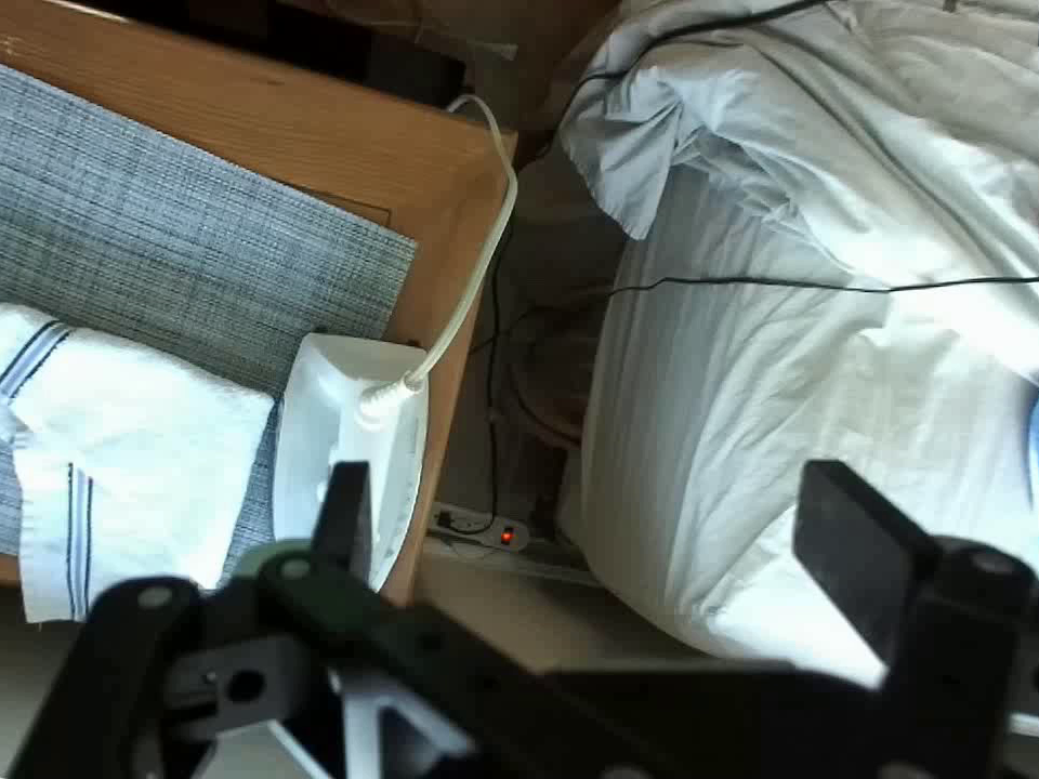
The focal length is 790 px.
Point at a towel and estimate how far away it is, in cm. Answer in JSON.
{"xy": [131, 431], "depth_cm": 57.7}
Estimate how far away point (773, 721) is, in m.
0.088
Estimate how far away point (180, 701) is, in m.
0.106
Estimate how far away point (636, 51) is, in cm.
76.6
